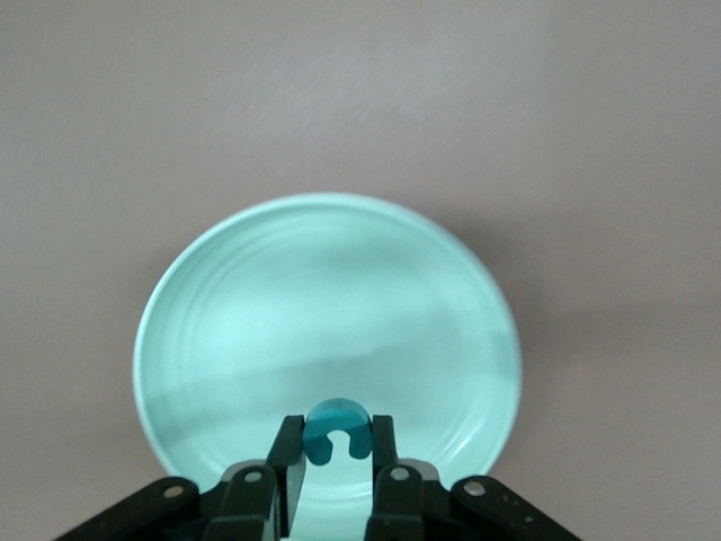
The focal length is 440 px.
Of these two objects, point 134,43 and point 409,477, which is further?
point 134,43

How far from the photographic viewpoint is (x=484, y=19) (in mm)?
211

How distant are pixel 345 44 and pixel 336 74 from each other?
0.01 meters

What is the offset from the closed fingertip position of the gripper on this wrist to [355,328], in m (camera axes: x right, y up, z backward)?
(0.006, 0.033, -0.076)

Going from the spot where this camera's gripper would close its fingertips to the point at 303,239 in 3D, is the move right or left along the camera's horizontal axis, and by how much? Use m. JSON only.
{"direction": "left", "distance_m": 0.021}

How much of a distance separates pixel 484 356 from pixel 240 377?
135mm

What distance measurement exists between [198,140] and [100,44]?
0.209 feet

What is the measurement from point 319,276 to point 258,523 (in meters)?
0.15

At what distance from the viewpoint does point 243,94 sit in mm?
218

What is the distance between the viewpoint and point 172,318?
228 mm

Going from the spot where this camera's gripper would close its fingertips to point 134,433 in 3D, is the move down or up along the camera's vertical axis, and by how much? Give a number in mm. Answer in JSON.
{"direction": "down", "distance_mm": 32}

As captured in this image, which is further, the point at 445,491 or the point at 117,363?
the point at 117,363

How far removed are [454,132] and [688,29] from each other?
0.402 feet

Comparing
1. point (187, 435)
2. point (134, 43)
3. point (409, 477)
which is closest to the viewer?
point (409, 477)

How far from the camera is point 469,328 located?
0.762ft

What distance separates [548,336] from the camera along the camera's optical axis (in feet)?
0.81

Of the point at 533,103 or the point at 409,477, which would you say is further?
the point at 533,103

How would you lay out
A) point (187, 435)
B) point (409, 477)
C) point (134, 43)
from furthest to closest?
1. point (187, 435)
2. point (134, 43)
3. point (409, 477)

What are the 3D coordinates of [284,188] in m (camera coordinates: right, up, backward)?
(-0.042, 0.045, -0.229)

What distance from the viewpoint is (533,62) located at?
0.708 feet

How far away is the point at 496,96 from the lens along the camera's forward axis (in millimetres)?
219

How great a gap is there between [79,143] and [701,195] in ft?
1.07

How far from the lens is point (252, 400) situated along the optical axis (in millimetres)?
249

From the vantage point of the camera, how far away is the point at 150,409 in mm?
229

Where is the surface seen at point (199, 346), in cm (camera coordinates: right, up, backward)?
(-9.0, -3.9, -23.9)

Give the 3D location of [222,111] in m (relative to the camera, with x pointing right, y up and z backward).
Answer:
(-0.072, 0.083, -0.220)

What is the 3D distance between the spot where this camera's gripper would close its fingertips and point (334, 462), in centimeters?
10.3
